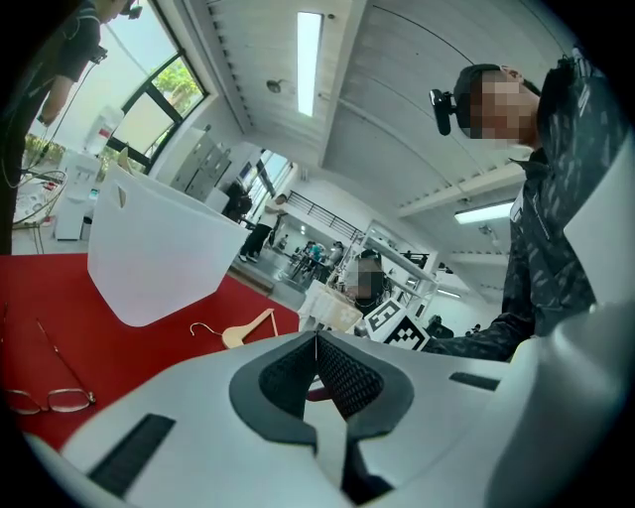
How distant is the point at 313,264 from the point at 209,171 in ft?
11.14

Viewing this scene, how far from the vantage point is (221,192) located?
105.28 inches

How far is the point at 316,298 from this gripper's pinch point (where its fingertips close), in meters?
1.71

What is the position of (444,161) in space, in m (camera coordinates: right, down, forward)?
(1.717, -1.252, 1.457)

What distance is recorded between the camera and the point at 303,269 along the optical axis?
174.91 inches

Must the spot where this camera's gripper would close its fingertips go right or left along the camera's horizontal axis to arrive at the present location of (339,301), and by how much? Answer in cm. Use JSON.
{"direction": "right", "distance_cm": 27.0}

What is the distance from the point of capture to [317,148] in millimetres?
2672

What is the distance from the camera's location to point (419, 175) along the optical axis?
1978 mm

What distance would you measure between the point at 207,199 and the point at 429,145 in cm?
366.1

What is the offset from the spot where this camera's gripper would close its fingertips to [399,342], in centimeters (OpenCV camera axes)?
(10.0, 6.2, 5.6)

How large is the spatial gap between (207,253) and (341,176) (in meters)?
3.35

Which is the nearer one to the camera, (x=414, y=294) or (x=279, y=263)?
(x=414, y=294)

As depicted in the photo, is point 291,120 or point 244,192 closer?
point 291,120

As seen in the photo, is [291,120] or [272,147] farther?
[272,147]

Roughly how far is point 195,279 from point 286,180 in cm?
526.8

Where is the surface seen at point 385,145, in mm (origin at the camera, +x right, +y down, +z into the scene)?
(1023, -1628, 1840)

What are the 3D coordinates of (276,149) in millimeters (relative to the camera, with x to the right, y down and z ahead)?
(-875, -2294, 2833)

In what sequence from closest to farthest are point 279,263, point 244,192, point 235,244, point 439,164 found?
point 235,244 < point 439,164 < point 244,192 < point 279,263

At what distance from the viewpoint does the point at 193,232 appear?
221mm

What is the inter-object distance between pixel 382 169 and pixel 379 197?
877mm

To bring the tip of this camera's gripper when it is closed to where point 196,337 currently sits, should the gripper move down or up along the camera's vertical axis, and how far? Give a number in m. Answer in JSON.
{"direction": "down", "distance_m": 0.126}

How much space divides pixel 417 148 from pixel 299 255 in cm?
383.1

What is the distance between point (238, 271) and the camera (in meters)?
2.65

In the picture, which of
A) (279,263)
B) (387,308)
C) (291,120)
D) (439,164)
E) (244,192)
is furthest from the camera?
(279,263)

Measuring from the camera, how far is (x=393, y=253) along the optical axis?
2.74 meters

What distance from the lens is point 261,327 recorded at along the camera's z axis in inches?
16.78

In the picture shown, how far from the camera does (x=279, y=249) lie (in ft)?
14.74
